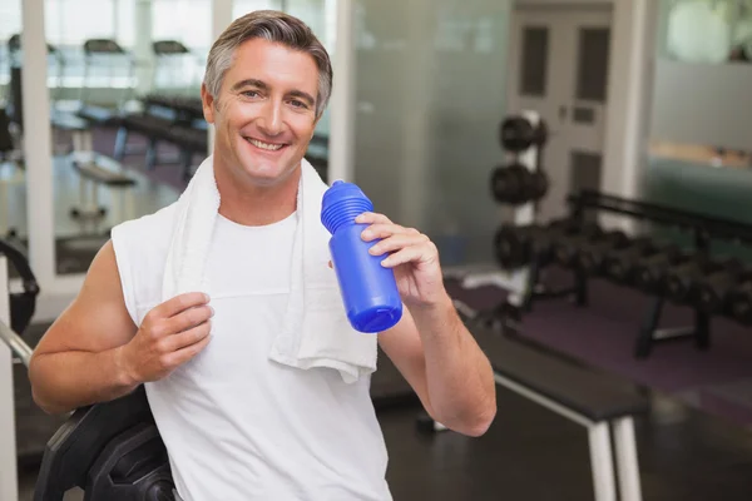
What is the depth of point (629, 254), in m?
3.879
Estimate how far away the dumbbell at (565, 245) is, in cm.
423.8
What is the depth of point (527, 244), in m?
4.309
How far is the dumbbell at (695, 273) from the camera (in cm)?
363.1
